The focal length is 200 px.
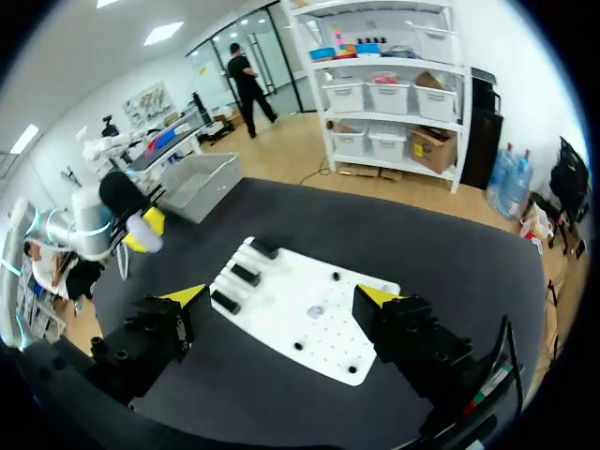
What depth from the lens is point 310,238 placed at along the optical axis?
0.367 m

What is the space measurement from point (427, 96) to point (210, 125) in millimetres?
3785

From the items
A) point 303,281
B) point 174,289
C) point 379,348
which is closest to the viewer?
point 379,348

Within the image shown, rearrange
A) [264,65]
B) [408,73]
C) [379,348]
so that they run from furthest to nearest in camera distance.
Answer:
[264,65] → [408,73] → [379,348]

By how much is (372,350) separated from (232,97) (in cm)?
489.3

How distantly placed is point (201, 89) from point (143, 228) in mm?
5388

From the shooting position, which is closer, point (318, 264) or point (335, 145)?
point (318, 264)

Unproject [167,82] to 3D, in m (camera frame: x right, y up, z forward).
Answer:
(-2.789, 3.134, 3.123)

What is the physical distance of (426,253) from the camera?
27.1 centimetres

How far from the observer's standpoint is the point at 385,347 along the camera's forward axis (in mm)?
62

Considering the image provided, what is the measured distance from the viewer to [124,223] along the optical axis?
0.235 m

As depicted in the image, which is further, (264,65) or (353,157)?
(264,65)

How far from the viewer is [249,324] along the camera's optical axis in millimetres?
270

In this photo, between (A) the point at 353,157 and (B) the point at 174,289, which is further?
(A) the point at 353,157

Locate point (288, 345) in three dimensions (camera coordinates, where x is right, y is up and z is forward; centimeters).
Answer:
(0.0, -17.6, 23.5)

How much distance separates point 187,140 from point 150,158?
38.1 cm

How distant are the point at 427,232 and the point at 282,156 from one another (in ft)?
7.013

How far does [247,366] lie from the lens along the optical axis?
0.227 m

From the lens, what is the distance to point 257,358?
23.4 cm

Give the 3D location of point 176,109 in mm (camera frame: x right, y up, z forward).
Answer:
(-2629, 2583, 3610)

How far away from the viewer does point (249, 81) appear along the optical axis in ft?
7.563

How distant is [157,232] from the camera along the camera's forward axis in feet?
0.684

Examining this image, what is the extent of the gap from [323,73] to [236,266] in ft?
6.383
